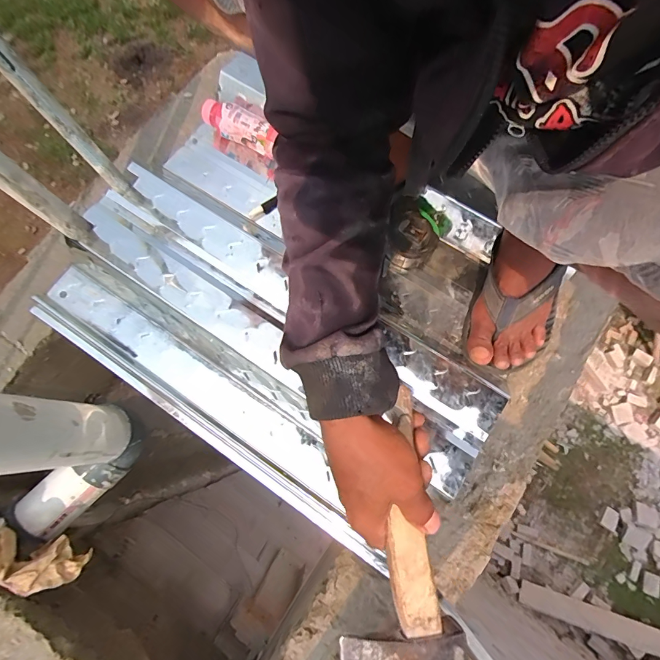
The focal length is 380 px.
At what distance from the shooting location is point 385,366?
29.3 centimetres

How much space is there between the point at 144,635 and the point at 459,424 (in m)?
0.53

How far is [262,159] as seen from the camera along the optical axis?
1.985 feet

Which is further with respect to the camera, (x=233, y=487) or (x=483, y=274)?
(x=233, y=487)

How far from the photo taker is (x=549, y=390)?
506mm

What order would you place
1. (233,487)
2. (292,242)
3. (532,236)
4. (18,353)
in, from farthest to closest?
(233,487) → (18,353) → (292,242) → (532,236)

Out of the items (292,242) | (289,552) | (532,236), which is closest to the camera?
(532,236)

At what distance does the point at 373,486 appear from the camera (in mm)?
264

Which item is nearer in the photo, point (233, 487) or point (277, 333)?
point (277, 333)

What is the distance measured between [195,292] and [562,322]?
49.3 cm

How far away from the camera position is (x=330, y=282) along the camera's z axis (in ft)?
0.93

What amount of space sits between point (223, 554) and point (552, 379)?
0.83 meters

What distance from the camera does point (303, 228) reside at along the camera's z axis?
29.3 cm

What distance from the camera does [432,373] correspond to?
1.526 feet

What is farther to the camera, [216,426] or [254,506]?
[254,506]

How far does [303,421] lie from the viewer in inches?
19.28

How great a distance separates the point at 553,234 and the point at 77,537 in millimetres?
808

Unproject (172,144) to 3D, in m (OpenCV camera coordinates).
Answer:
(-0.250, -0.296, 0.610)

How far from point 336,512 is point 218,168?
1.736 feet

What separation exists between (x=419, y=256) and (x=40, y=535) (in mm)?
657

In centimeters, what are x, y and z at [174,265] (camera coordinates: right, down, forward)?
(-20.4, -8.5, 50.4)

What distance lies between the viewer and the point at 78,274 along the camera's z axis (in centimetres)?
54.8

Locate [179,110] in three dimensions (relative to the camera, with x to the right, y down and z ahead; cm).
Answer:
(-24.7, -35.9, 62.8)
